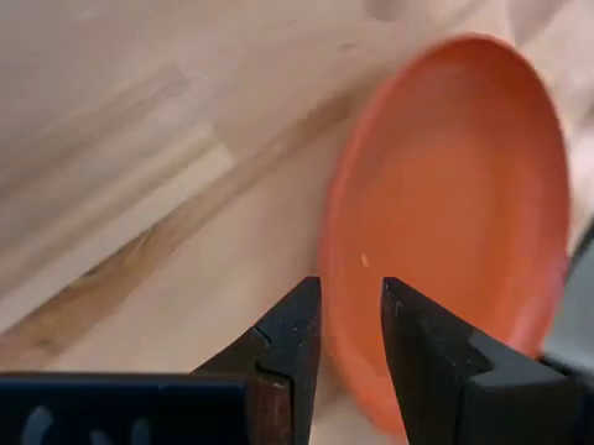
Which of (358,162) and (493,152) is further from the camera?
(493,152)

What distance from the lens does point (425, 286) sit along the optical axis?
8.61 inches

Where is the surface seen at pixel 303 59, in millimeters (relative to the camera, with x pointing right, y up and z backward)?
(3, 69, -171)

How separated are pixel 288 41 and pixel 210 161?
0.061 metres

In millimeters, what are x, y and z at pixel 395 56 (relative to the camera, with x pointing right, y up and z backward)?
(50, 84, -201)

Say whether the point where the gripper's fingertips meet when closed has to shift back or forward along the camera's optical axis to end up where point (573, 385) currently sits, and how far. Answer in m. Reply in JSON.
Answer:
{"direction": "back", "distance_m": 0.071}

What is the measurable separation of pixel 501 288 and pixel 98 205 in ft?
0.760

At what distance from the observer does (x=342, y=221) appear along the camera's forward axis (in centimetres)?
18.5

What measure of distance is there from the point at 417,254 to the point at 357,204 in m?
0.052

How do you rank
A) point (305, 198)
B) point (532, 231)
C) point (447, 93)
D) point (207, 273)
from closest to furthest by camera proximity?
point (207, 273), point (305, 198), point (447, 93), point (532, 231)

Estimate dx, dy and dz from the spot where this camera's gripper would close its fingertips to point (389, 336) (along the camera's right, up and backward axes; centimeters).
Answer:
(0.5, -0.7, 1.6)

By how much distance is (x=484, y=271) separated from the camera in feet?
0.803

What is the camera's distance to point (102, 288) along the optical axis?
0.448 ft

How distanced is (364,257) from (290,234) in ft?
0.137

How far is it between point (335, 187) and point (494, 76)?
12.6 centimetres

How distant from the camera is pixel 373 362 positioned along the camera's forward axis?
0.658 ft

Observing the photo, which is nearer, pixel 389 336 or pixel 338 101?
pixel 389 336

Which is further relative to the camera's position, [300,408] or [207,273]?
[207,273]

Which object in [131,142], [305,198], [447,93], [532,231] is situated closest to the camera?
[131,142]

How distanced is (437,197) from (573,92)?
21.4cm

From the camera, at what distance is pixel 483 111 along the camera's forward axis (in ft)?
0.752

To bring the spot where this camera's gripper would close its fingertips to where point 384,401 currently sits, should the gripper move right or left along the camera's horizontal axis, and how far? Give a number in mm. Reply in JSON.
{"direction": "right", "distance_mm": 27}

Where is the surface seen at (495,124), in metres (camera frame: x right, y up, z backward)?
(0.120, 0.060, -0.235)

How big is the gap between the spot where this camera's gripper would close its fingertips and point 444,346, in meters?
0.044

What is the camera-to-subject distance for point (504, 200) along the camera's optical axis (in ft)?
0.815

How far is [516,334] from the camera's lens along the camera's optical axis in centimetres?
24.1

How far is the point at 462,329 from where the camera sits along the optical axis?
7.2cm
